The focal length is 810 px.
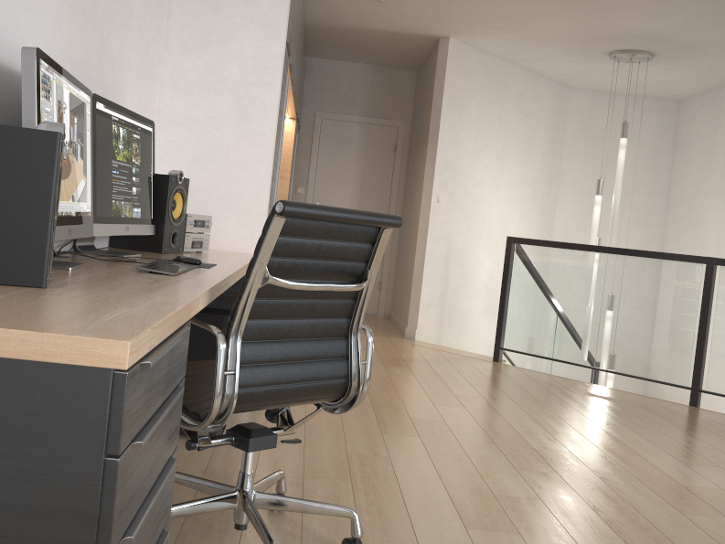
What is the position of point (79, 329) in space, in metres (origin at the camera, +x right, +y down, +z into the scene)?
(-0.43, 0.09, 1.21)

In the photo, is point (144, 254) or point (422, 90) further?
point (422, 90)

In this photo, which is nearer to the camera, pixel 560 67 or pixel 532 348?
pixel 532 348

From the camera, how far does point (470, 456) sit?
3593 mm

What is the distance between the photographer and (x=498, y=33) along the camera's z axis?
22.4 feet

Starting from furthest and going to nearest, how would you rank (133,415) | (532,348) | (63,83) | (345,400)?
(532,348) > (345,400) > (63,83) > (133,415)

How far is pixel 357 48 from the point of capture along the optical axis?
7.97 metres

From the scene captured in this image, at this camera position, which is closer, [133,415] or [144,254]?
[133,415]

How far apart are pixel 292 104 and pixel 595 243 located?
2899 mm

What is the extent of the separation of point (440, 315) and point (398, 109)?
2497mm

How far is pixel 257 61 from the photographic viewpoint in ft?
13.4

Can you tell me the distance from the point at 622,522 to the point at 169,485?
186 centimetres

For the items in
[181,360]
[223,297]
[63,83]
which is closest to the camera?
[181,360]

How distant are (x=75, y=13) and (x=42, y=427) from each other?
6.05 feet

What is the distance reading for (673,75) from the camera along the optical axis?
7.72 meters

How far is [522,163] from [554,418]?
4171 mm

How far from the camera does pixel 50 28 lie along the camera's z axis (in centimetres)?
238

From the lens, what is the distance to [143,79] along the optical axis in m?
3.66

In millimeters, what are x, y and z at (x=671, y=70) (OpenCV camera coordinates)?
(2864, -1866, 7542)

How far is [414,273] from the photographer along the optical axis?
7.29 metres

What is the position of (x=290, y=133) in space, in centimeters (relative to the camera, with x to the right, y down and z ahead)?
(-67, -128, 744)

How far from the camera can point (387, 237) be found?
2278 millimetres

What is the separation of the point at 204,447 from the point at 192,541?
0.36m
